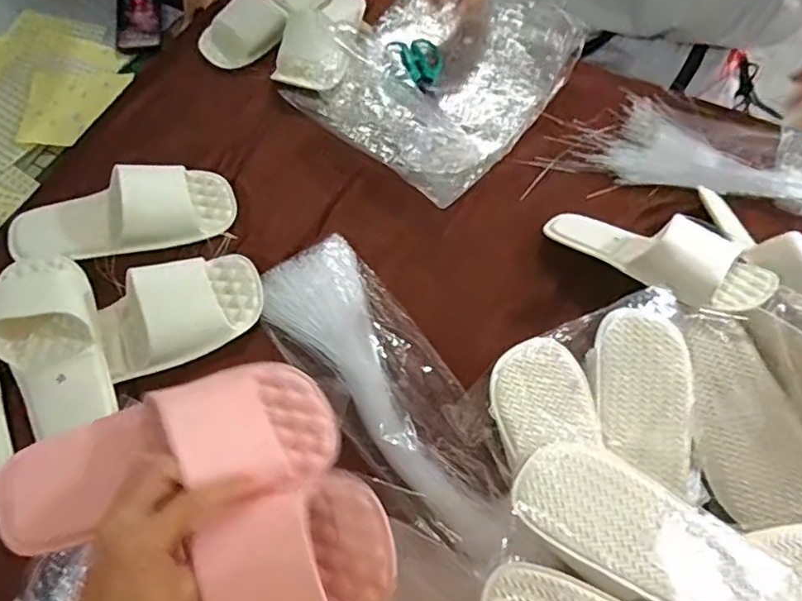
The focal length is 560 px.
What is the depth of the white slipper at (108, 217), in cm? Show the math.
Edge pixels: (7, 230), (236, 200)
Actual size across the view ≈ 28.1 cm
Size in the image = sqrt((236 - 7)^2 + (230 - 200)^2) = 231 px
Depth = focal length * actual size / size in the image = 560 * 28.1 / 231 = 68.1 cm
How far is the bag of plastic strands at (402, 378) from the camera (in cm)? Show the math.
Edge pixels: (284, 262), (506, 551)
Actual size across the view ≈ 38.8 cm
Size in the image = sqrt((506 - 284)^2 + (551 - 262)^2) = 364 px
Depth = focal length * actual size / size in the image = 560 * 38.8 / 364 = 59.7 cm
